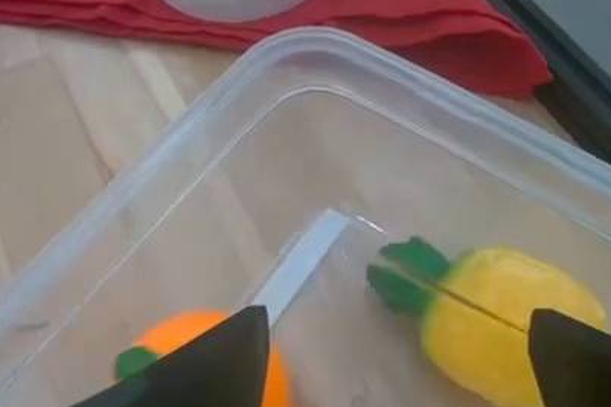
What vertical jog, in the tool frame, puts the fingertips in line with the tupperware at (332, 156)?
Up by 2.0 cm

Operator question: is the tupperware at (332, 156) on the right of the gripper? (Y/N)
N

What is the projected distance from the fingertips to the tupperware at (332, 156) along the approach direction?
12.8 cm

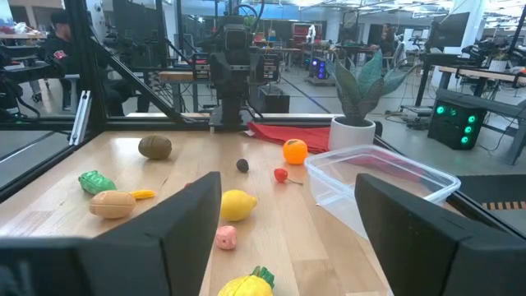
What vertical jog, in the tool frame, puts the fingertips in line with the yellow toy pineapple at (255, 284)?
Down by 14.5 cm

Operator question: is the yellow toy pineapple at (255, 284) on the right of the gripper? (Y/N)
N

What is the projected distance from the fingertips to the yellow toy pineapple at (255, 284) along the approach direction?
8.4 cm

